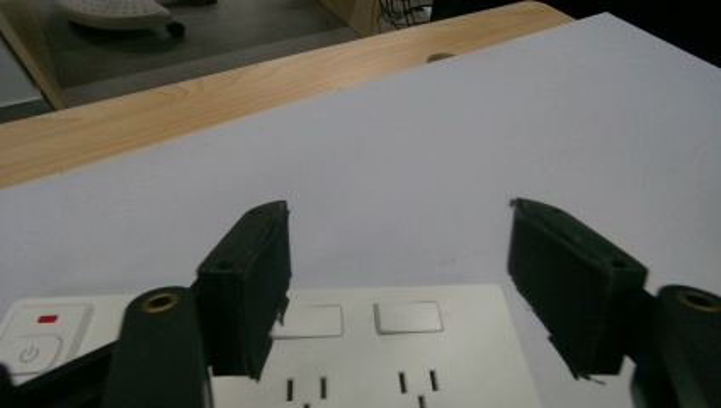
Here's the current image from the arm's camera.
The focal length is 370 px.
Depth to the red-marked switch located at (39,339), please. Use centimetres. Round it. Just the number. 14
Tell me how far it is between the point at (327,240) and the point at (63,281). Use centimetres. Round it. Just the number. 14
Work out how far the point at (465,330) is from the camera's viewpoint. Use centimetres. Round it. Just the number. 16
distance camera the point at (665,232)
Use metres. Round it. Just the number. 0.24
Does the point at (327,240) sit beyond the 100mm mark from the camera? Yes
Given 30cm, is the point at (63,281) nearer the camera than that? Yes
